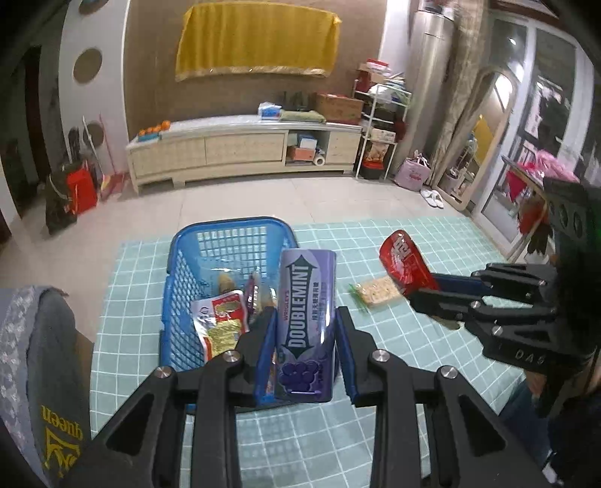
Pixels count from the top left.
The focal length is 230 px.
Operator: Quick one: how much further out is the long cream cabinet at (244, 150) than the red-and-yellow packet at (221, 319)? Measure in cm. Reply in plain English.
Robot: Measured from the camera, the long cream cabinet at (244, 150) sits behind the red-and-yellow packet at (221, 319) by 108.9 cm.
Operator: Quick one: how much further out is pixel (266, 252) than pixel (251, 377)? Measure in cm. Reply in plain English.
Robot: Measured from the camera, pixel (266, 252) sits behind pixel (251, 377) by 31.5 cm.
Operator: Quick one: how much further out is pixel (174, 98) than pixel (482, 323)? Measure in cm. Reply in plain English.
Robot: Measured from the camera, pixel (174, 98) sits behind pixel (482, 323) by 110.9 cm.
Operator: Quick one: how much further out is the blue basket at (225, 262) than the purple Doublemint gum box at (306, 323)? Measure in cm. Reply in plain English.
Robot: Measured from the camera, the blue basket at (225, 262) sits behind the purple Doublemint gum box at (306, 323) by 26.0 cm.
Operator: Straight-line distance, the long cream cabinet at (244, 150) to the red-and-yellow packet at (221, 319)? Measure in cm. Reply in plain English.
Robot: The distance from the long cream cabinet at (244, 150) to the red-and-yellow packet at (221, 319) is 137.0 cm.
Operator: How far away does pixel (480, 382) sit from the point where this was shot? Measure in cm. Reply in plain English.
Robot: The distance from the camera to pixel (480, 382) comes out to 30.5 cm.
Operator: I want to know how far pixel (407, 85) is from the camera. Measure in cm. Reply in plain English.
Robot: From the viewpoint of this photo, pixel (407, 85) is 139.6 cm away.
